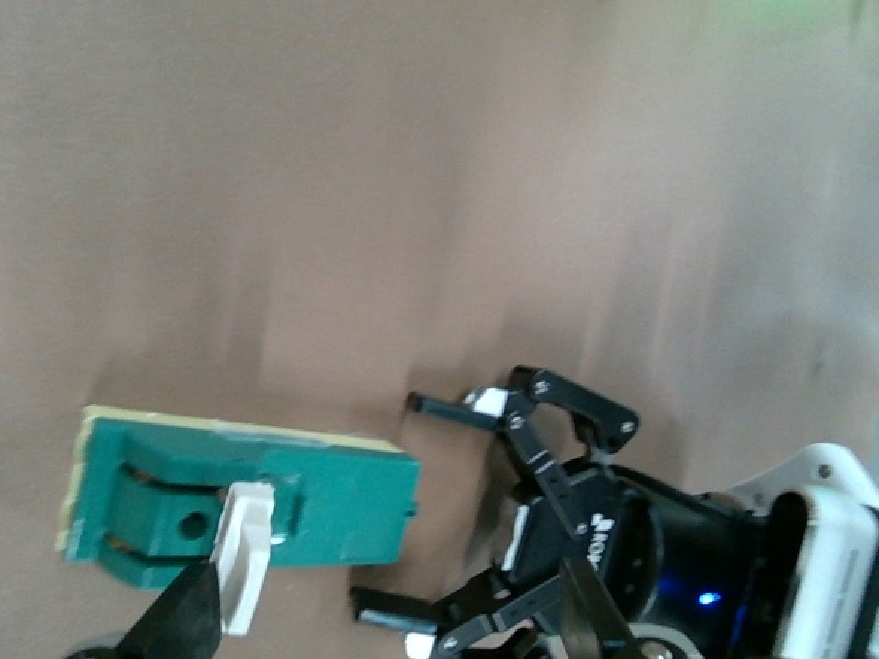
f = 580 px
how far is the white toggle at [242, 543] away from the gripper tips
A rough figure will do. 4 cm
